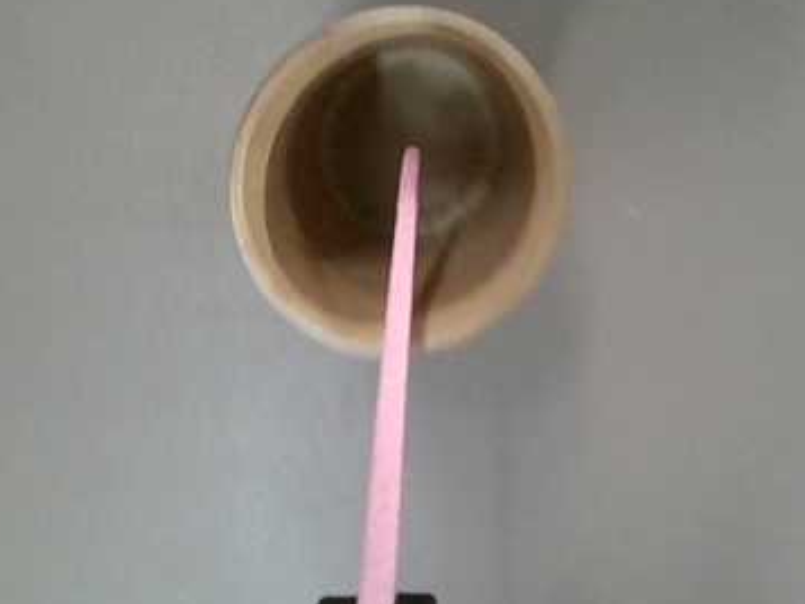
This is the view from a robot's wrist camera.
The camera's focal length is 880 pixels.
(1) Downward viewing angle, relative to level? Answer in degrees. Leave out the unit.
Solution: 74
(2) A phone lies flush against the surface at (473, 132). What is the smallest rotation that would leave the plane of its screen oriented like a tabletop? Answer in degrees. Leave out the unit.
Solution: 6
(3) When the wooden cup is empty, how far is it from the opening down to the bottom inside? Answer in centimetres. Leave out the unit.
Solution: 11.7
